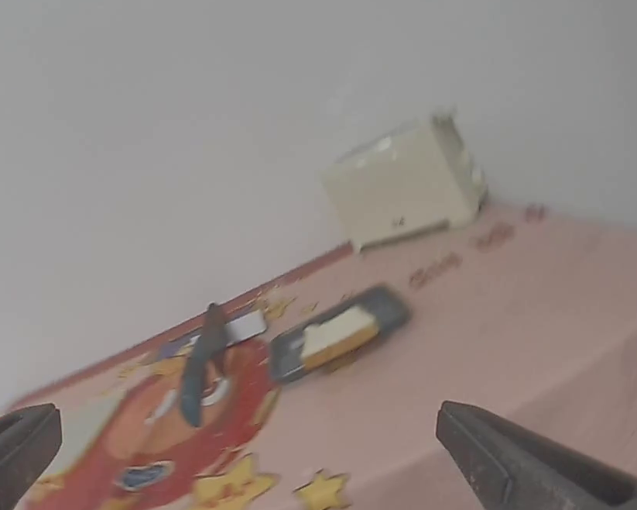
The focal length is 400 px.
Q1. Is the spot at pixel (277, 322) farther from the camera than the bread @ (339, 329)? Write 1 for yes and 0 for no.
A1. 1

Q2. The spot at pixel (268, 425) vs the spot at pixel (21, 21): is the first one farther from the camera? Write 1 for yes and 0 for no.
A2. 0

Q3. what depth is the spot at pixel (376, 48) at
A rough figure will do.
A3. 0.74 m

